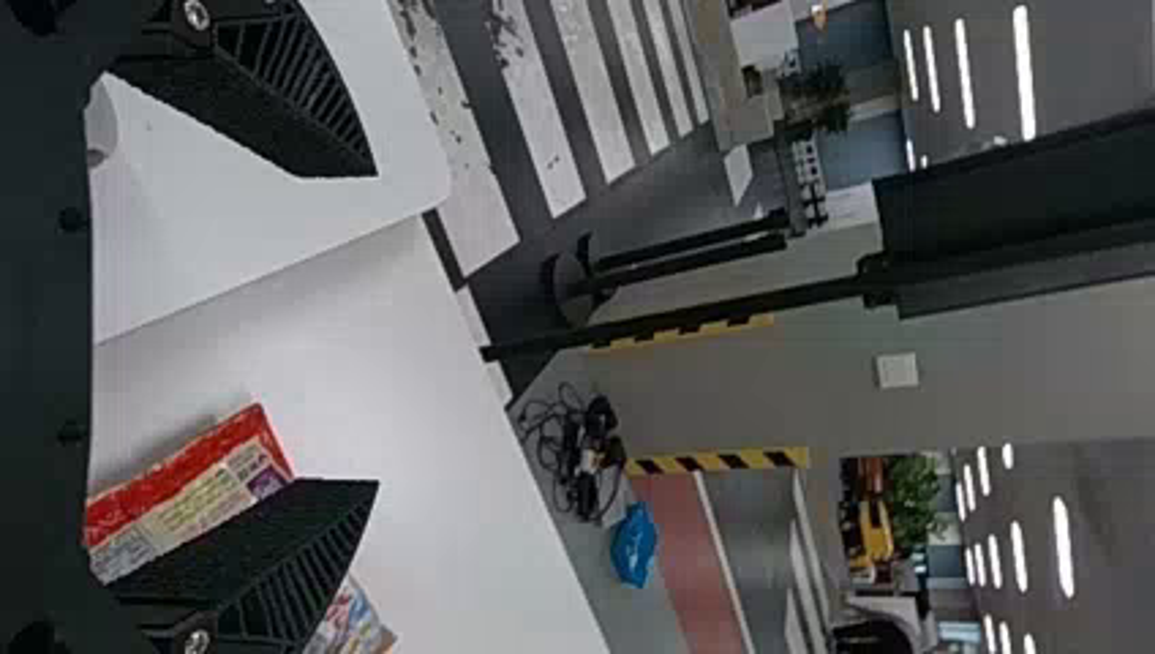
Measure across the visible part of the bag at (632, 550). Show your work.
Real size ≈ 32.7 cm
Opposite edges: (624, 580), (646, 505)
Apparent size = √((646 − 624)² + (580 − 505)²) = 78 px
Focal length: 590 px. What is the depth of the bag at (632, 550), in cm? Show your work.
Depth = focal length × real size / apparent size = 590 × 32.7 / 78 = 247.3 cm
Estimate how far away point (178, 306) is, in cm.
34.4
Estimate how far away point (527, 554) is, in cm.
68.9
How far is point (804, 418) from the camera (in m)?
2.254
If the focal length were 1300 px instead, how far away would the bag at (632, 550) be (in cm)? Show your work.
Depth = focal length × real size / apparent size = 1300 × 32.7 / 78 = 545.0 cm
